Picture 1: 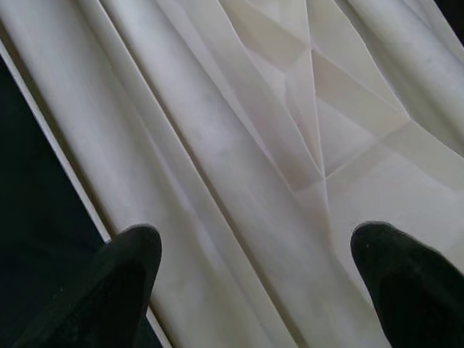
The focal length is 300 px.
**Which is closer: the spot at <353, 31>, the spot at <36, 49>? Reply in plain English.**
Comparing the spot at <353, 31> and the spot at <36, 49>, the smaller distance from the camera belongs to the spot at <36, 49>.

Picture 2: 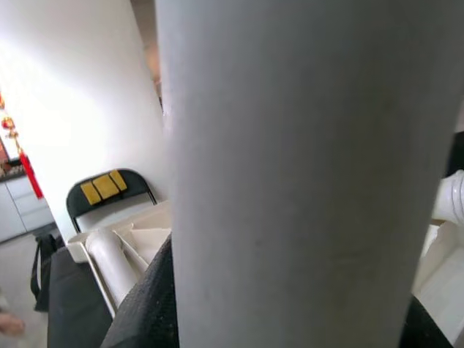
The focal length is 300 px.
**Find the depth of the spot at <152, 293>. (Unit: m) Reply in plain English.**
The spot at <152, 293> appears at a camera distance of 0.066 m.

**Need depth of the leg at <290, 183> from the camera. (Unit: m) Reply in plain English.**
The leg at <290, 183> is at a depth of 0.053 m.

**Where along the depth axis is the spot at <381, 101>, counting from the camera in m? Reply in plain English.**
From the viewpoint of this photo, the spot at <381, 101> is 0.047 m away.

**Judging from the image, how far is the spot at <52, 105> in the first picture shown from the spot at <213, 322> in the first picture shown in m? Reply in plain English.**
distance from the spot at <52, 105> in the first picture shown to the spot at <213, 322> in the first picture shown is roughly 0.114 m

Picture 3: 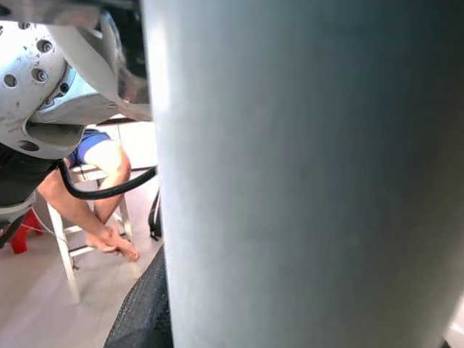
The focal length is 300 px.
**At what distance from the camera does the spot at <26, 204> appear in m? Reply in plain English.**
The range from the camera to the spot at <26, 204> is 0.230 m.

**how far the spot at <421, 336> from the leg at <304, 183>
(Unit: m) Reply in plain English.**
In the real scene, the spot at <421, 336> and the leg at <304, 183> are separated by 0.047 m, point to point.

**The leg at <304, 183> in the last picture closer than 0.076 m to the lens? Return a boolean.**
true

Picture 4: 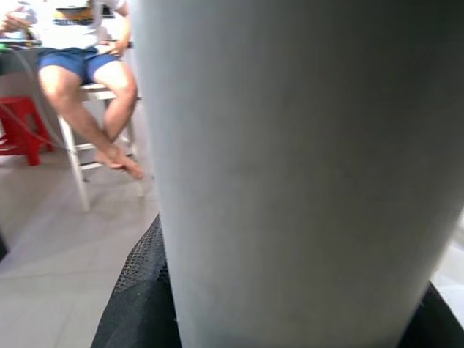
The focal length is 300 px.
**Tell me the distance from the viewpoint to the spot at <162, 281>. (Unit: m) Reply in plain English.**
From where the picture was taken, the spot at <162, 281> is about 0.063 m away.

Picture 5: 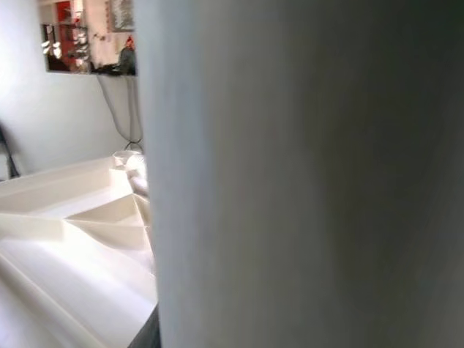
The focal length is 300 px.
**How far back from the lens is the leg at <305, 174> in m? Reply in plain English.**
The leg at <305, 174> lies at roughly 0.078 m from the camera.

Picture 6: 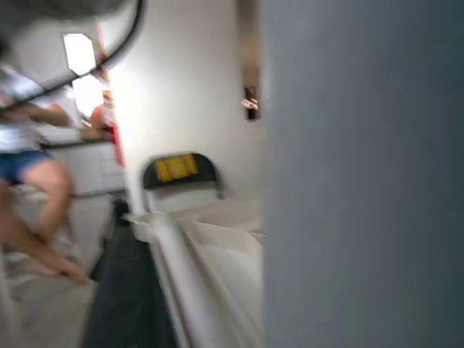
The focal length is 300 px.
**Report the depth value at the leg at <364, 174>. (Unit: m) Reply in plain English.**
Seen from the camera, the leg at <364, 174> lies at a depth of 0.056 m.

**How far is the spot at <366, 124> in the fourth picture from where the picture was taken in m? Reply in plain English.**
The camera sees the spot at <366, 124> in the fourth picture at a depth of 0.042 m.

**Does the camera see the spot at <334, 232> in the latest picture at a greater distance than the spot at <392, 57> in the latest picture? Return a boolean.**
true

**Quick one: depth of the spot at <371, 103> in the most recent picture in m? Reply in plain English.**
The estimated depth of the spot at <371, 103> in the most recent picture from the camera is 0.041 m.

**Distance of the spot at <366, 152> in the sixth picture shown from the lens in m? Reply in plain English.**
The spot at <366, 152> in the sixth picture shown has a depth from the camera of 0.050 m.

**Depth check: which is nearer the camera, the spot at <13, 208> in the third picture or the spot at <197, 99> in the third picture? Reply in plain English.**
Between the spot at <13, 208> in the third picture and the spot at <197, 99> in the third picture, the one more in the foreground is the spot at <197, 99> in the third picture.

